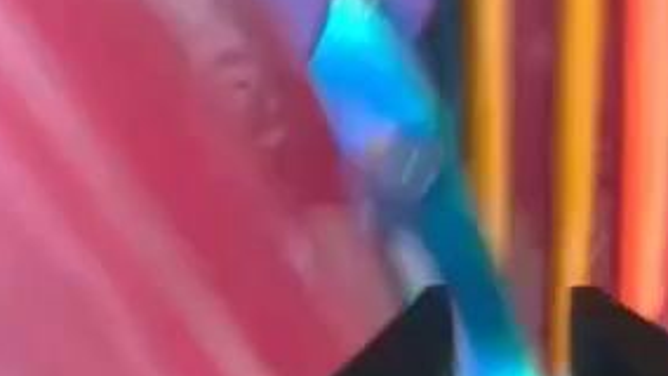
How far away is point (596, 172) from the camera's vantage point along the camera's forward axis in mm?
122

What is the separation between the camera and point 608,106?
0.119 metres

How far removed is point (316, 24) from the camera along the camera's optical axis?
11.3cm

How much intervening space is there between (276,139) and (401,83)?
3.8cm

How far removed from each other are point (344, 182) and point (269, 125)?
16mm

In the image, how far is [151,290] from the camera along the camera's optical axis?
0.515 ft

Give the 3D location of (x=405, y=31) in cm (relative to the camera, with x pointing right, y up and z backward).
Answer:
(1.1, 2.3, -11.2)

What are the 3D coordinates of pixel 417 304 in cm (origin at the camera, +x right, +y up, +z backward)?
(1.1, -1.5, -9.7)

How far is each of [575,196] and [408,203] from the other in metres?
0.032

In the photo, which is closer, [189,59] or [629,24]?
[629,24]

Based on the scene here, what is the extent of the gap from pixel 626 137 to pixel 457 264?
0.036 metres

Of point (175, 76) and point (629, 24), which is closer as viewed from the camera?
point (629, 24)

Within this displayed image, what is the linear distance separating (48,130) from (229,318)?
4.9cm

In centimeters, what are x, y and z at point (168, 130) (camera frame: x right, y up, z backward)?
(-3.0, 1.1, -14.6)

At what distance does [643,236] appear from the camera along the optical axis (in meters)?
0.121

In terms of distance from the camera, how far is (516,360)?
0.364ft

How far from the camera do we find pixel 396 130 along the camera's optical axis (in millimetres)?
107

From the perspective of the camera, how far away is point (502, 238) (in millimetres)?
125

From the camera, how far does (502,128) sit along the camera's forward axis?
0.394 feet

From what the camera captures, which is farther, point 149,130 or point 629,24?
point 149,130

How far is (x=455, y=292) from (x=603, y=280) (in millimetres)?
34
